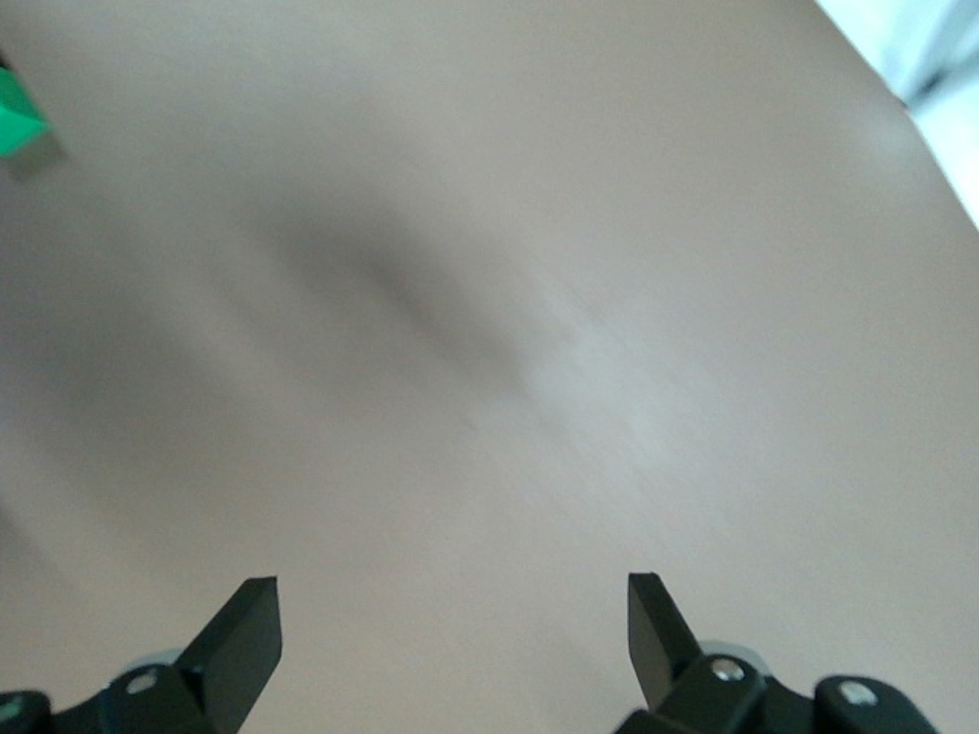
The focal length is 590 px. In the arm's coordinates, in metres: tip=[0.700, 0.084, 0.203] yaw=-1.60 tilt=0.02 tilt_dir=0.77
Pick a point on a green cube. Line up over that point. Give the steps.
Green cube: at (32, 126)
Going straight down, the gripper lands at: (476, 432)
Gap right in the picture ≈ -0.252 m
Gap up in the picture ≈ 0.183 m
Picture right, in the arm's axes = (cos(yaw), sin(yaw)) = (cos(-1.60), sin(-1.60)) = (-0.029, -1.000)
Picture up, in the arm's axes = (-sin(yaw), cos(yaw)) = (1.000, -0.029)
Move = gap right * picture right + gap up * picture up = -0.252 * (-0.029, -1.000) + 0.183 * (1.000, -0.029) = (0.190, 0.247) m
Goal = tip + move = (0.700, 0.084) + (0.190, 0.247) = (0.890, 0.331) m
Distance to move = sqrt(0.190^2 + 0.247^2) = 0.312 m
Lined up before the move (within 0.02 m)? 0.312 >= 0.02, so no
